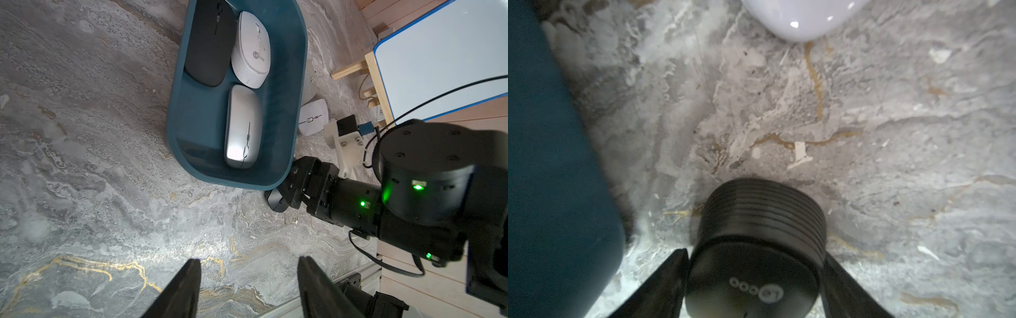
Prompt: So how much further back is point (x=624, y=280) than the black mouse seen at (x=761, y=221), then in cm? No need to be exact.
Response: Roughly 5 cm

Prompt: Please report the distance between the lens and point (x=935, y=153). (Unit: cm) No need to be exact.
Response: Roughly 8 cm

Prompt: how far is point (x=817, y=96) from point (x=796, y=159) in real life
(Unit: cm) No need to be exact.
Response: Roughly 3 cm

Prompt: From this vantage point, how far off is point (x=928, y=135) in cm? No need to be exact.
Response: Roughly 8 cm

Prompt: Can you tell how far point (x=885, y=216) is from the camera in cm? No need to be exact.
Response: Roughly 9 cm

